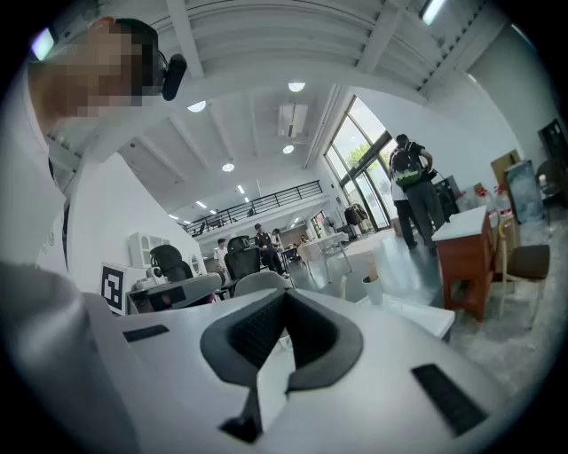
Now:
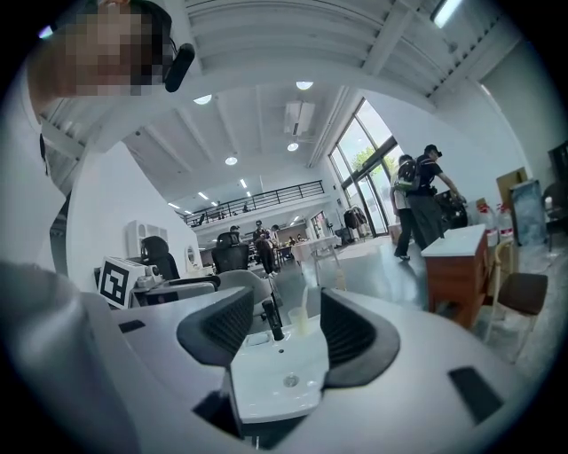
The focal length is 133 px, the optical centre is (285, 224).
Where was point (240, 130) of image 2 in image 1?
[234, 136]
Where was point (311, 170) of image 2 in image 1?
[308, 171]
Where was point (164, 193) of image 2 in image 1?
[163, 204]
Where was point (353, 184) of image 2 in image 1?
[351, 182]
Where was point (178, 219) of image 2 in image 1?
[180, 229]
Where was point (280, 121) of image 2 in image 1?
[274, 125]
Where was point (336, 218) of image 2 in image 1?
[337, 216]
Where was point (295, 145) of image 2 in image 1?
[291, 148]
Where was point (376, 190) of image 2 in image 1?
[375, 185]
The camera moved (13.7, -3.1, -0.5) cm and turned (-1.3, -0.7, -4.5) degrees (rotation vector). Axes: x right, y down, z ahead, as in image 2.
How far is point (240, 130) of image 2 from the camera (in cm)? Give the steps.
In image 1: (234, 136)
Lens distortion: too large to triangulate
Estimated depth ≈ 511.0 cm
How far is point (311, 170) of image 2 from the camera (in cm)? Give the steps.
In image 1: (308, 171)
Lens distortion: small
Without the rotation = (308, 171) rotated by (1.3, 0.7, 4.5) degrees = (314, 169)
Shift in x = 314 - 311 = 3 px, too small to triangulate
Estimated depth ≈ 728.3 cm
